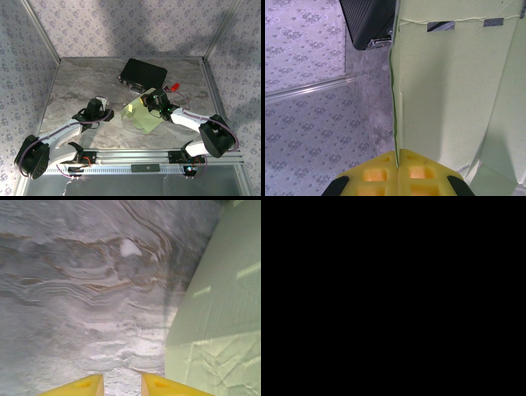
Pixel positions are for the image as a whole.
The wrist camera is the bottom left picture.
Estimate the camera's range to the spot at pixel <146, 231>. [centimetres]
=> 21.2
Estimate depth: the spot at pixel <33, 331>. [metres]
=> 0.142
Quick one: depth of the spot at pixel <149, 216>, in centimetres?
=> 21.9
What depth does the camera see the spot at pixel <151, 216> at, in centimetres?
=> 22.0
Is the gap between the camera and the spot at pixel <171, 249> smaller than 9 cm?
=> No
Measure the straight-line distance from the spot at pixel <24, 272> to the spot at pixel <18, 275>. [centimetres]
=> 0.5
